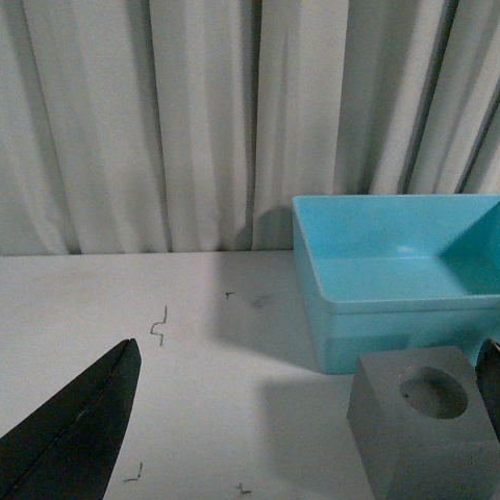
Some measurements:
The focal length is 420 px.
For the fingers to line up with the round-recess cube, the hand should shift 107 mm right.
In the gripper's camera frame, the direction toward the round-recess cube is down.
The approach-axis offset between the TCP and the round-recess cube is 114 mm.
